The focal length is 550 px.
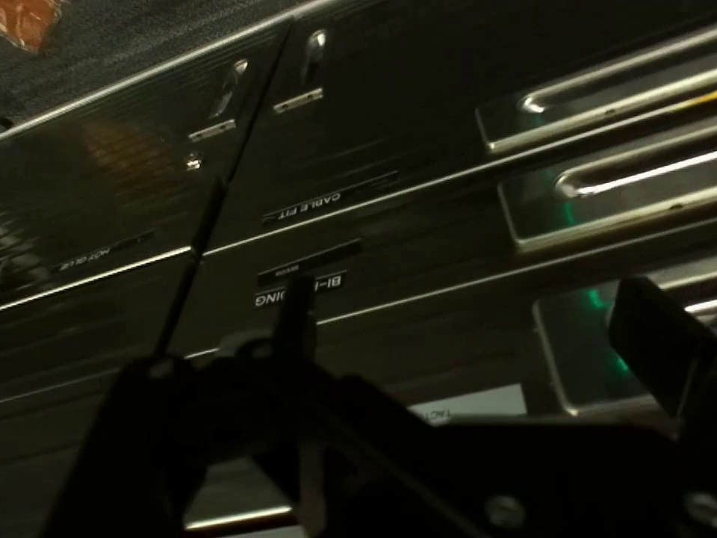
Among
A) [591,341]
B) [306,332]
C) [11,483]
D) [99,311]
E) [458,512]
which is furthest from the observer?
[99,311]

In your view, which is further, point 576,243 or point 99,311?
point 99,311

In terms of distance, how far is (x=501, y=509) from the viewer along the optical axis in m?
0.067

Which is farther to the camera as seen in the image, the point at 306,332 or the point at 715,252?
the point at 715,252

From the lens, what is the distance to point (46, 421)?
0.967ft

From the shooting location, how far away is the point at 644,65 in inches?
13.13

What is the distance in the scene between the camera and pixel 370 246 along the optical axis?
299 millimetres

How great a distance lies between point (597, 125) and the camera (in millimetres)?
304

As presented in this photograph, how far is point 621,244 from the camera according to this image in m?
0.231

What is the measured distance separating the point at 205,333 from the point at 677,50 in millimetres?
323

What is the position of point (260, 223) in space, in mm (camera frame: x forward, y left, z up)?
(366, 65, 30)

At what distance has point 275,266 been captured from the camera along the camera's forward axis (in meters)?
0.319

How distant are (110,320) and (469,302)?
229mm

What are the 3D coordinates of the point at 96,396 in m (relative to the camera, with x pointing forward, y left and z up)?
(0.294, 0.139, -0.068)

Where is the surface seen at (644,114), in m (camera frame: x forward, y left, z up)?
(0.295, -0.155, 0.084)

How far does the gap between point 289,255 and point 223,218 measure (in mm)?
94

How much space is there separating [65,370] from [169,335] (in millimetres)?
68

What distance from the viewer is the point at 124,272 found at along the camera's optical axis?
38.7 cm

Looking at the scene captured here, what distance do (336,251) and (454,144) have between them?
0.109 metres

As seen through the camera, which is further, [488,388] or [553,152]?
[553,152]

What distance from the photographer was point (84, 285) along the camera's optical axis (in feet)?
1.288

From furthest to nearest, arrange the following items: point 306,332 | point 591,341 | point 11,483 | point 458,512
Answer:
point 11,483 → point 591,341 → point 306,332 → point 458,512

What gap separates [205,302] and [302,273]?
0.062 meters
